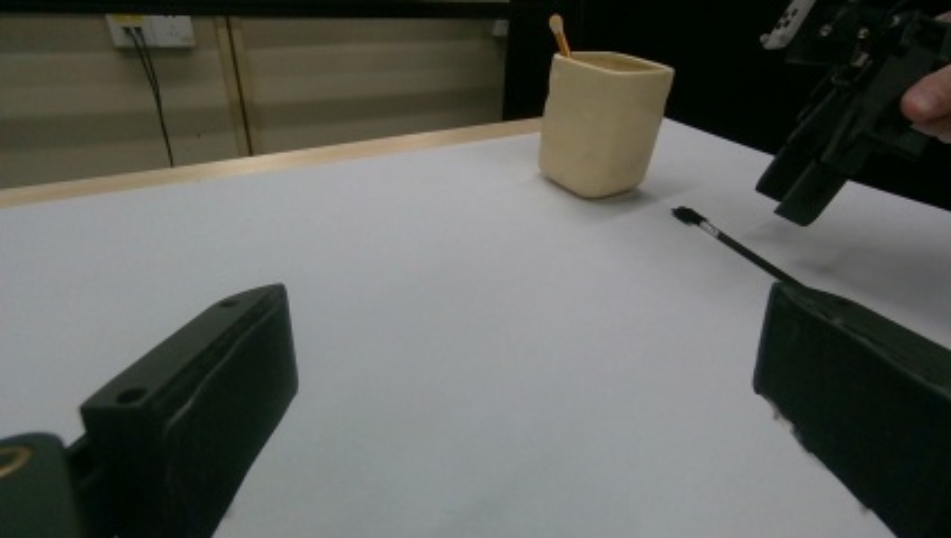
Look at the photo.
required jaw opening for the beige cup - 98mm.
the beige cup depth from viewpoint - 378mm.
